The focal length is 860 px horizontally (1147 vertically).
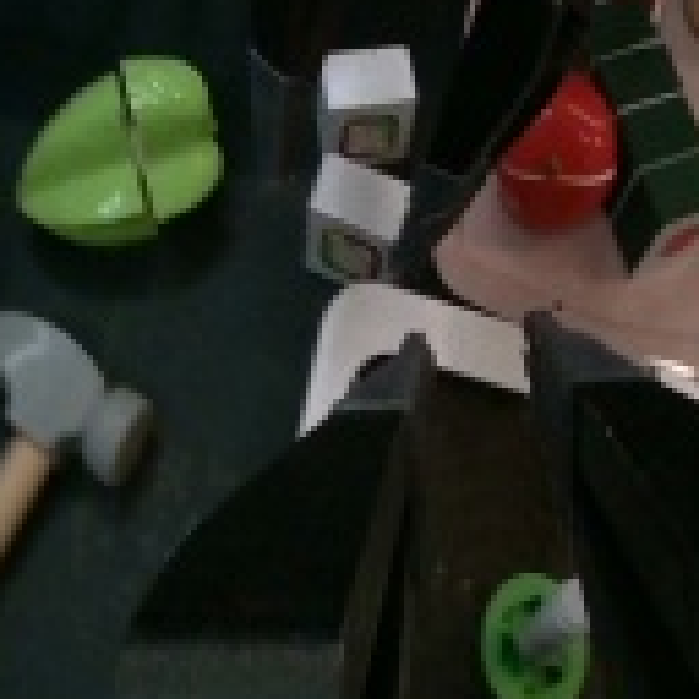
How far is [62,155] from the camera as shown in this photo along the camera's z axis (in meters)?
0.331

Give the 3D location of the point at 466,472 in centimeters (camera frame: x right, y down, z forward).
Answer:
(4.2, 3.2, 30.5)

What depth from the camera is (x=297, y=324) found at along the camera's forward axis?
1.150 feet

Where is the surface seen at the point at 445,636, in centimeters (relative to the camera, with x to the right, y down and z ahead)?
(3.2, 7.0, 28.9)

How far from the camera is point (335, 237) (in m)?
0.337

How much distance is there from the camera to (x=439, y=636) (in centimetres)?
28.9

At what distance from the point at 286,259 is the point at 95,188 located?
7.6 centimetres

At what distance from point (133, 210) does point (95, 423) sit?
0.061 m

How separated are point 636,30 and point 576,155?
65 mm

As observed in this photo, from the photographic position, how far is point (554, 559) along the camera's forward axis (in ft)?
0.977

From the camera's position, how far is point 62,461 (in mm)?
320

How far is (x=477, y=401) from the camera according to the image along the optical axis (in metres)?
0.313

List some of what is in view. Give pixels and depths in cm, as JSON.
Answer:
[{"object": "green screw", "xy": [537, 647], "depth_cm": 25.9}]

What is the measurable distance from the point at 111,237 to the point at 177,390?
0.051 meters

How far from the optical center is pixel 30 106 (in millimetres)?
374
